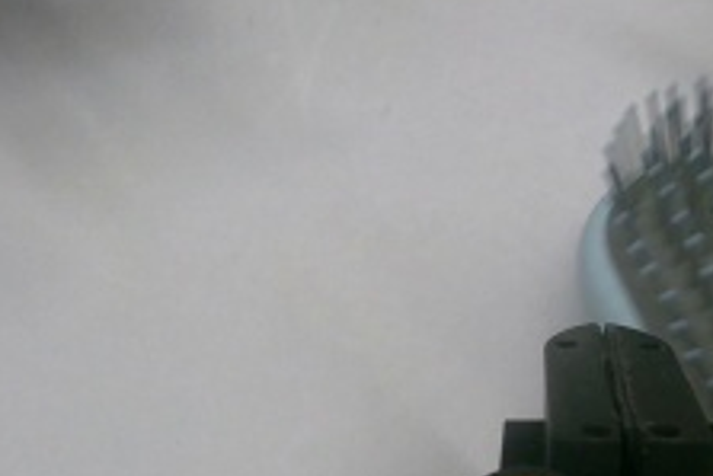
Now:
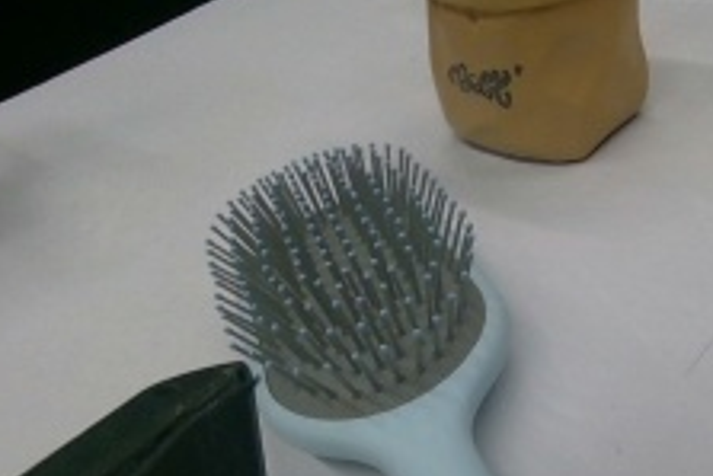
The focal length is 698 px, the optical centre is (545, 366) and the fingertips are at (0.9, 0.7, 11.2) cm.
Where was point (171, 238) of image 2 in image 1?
[407, 116]
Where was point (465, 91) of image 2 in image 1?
out of view
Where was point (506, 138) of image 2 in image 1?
out of view
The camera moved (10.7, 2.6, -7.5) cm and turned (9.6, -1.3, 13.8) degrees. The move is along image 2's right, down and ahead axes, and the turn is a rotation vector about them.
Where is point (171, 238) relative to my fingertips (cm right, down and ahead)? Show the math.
Same point in image 1: (407, 116)
Lens distortion: small
Corrected for the turn = (407, 116) rotated by (-9.6, 1.3, -13.8) degrees = (389, 277)
Parallax in x = 389 - 171 = 218 px
Pixels from centre = 389 - 545 = -156 px
Depth = (focal length * move right - pixels from centre * move ahead) / parallax = (698 * 10.7 - (-156) * (-7.5)) / 218 = (7468.6 - 1170) / 218 = 6298.6 / 218 = 28.9 cm
Right of the camera ≈ -15.6 cm
Down from the camera ≈ -5.4 cm
From the fingertips = (right, down, depth) - fingertips = (-15.6, -5.4, 28.9) - (0.9, 0.7, 11.2) = (-16.5, -6.1, 17.7) cm
Between the fingers? no
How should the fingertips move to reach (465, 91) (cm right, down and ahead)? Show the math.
Same point in image 1: out of view, so can't triangulate
Depth ≈ 26.4 cm
Right of the camera = (x - centre x) * depth / focal length = (465 - 545) * 26.4 / 698 = -3.0 cm
Down from the camera = (y - centre y) * depth / focal length = (91 - 366) * 26.4 / 698 = -10.4 cm
From the fingertips = (right, down, depth) - fingertips = (-3.0, -10.4, 26.4) - (0.9, 0.7, 11.2) = (-3.9, -11.1, 15.2) cm
Between the fingers? no
